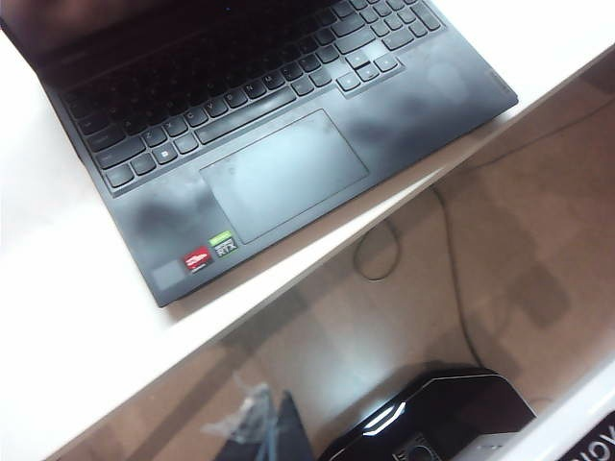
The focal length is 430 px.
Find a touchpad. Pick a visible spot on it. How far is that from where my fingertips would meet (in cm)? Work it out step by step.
Where the fingertips would meet: pixel (273, 406), depth ~ 9.5 cm
Touchpad: pixel (291, 170), depth ~ 36.3 cm
Forward = object depth - fingertip depth = 36.3 - 9.5 = 26.8 cm
Right of the fingertips ~ -1.1 cm
Down from the fingertips ~ -8.9 cm
Straight-line distance = sqrt(forward**2 + right**2 + down**2) = sqrt(26.8**2 + (-1.1)**2 + (-8.9)**2) = 28.3 cm
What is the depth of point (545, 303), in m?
1.11
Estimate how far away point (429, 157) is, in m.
0.39
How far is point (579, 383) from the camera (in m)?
0.34
